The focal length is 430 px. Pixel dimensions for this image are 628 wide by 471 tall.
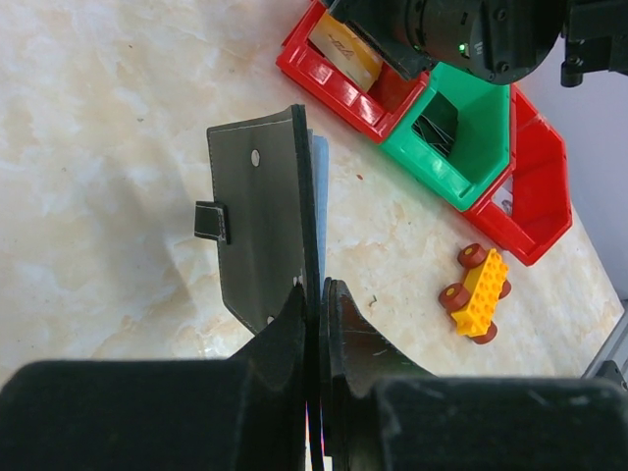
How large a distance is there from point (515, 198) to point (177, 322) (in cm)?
46.1

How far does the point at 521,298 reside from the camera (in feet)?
1.658

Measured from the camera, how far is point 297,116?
115mm

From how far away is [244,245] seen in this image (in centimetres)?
17.8

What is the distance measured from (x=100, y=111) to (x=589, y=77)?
73.5 cm

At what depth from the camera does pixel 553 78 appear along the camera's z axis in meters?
0.717

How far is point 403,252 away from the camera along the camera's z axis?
1.342ft

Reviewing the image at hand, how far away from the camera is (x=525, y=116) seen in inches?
20.34

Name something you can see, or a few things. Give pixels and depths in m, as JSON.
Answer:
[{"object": "small black rectangular card holder", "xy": [262, 232], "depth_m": 0.153}]

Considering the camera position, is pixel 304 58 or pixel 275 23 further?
pixel 275 23

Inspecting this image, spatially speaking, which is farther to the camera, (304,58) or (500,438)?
(304,58)

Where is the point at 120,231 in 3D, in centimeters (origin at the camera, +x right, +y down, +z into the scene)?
(-12.0, -0.3, 26.4)

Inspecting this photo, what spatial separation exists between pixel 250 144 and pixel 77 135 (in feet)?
0.573

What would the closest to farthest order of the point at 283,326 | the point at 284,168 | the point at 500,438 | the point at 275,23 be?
1. the point at 500,438
2. the point at 283,326
3. the point at 284,168
4. the point at 275,23

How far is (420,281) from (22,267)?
1.045 feet

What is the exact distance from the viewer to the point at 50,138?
25.8 centimetres

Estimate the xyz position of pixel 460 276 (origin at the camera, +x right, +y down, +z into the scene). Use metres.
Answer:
(0.156, 0.043, 0.449)

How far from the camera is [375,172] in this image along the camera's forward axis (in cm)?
42.3
